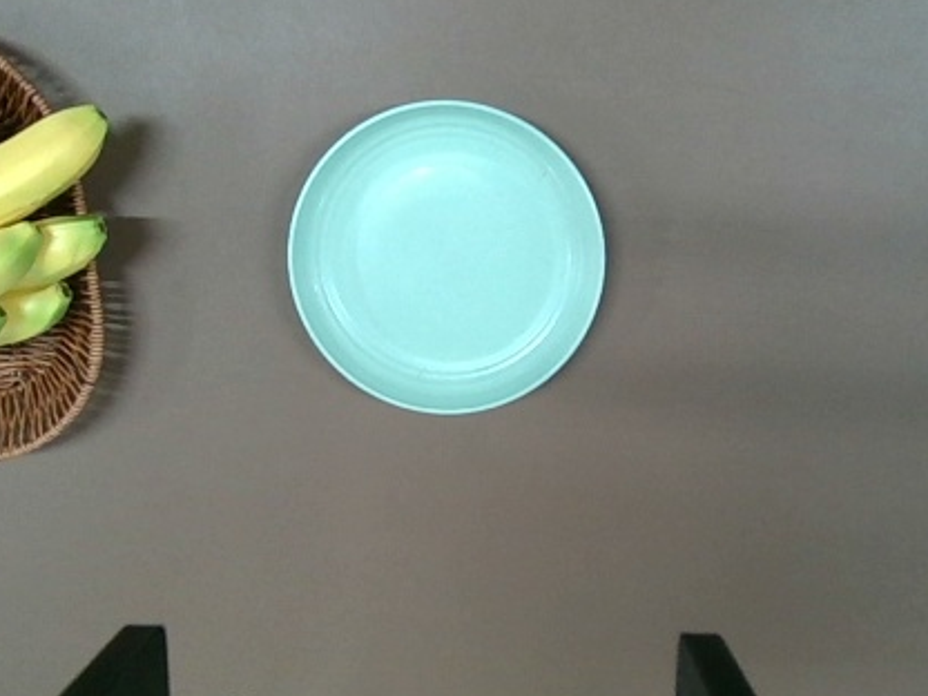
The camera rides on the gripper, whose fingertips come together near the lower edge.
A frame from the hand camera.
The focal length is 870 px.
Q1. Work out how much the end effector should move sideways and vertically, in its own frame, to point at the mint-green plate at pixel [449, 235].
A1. Left by 0.3 inches / up by 4.1 inches

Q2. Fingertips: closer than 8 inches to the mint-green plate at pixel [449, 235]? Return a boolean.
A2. False

